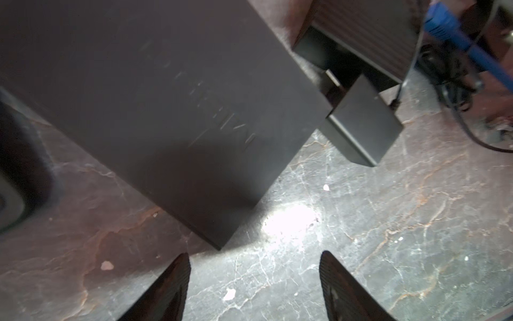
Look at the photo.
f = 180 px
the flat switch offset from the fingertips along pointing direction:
1.1 in.
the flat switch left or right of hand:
Left.
